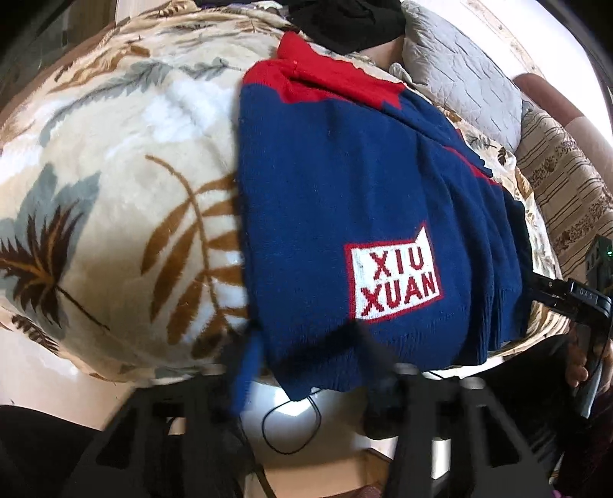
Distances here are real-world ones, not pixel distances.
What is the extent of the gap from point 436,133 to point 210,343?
13.21 inches

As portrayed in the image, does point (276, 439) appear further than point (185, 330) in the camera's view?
Yes

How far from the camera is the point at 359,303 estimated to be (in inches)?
4.68

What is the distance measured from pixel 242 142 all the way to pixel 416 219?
12.5cm

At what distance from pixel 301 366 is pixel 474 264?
0.164 metres

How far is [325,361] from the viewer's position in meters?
0.112

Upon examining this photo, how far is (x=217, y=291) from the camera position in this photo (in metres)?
0.105

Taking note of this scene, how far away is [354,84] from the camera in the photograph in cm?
21.3

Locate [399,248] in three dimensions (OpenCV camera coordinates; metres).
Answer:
(0.058, -0.010, 0.137)

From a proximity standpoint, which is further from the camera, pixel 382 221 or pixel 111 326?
pixel 382 221

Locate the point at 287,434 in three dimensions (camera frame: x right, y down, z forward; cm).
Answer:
(-3.9, 36.8, 41.1)

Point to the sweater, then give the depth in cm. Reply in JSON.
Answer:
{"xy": [345, 199], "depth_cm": 13.1}

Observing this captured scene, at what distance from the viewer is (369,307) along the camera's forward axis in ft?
0.396

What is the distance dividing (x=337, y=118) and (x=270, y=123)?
5.6 centimetres

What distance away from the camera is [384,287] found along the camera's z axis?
0.126 m

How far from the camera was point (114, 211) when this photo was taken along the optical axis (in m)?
0.089

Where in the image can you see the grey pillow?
[464, 77]

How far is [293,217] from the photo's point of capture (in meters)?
0.116

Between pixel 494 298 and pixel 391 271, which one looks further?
pixel 494 298
